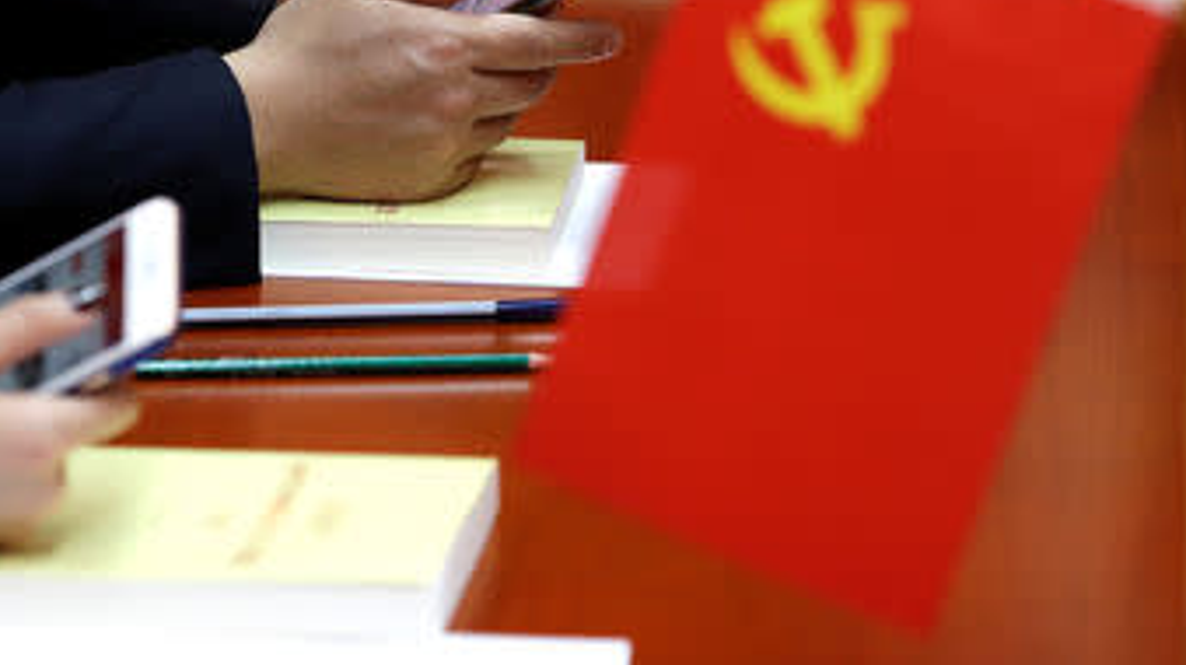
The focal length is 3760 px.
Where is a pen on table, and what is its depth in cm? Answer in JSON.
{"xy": [341, 365], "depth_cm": 131.4}
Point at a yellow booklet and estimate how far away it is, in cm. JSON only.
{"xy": [211, 547], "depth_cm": 116.1}
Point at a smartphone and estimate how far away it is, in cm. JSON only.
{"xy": [96, 288], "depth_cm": 119.5}
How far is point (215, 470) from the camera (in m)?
1.211
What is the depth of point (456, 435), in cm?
126.9
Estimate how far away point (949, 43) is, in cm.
99.4
